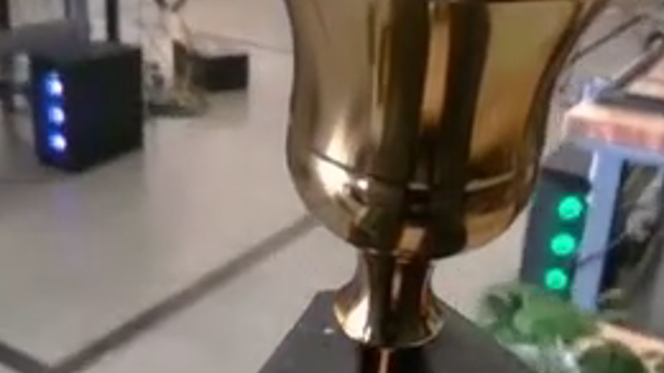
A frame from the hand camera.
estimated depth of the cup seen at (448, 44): 0.07m.
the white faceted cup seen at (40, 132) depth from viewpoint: No white faceted cup in this image.
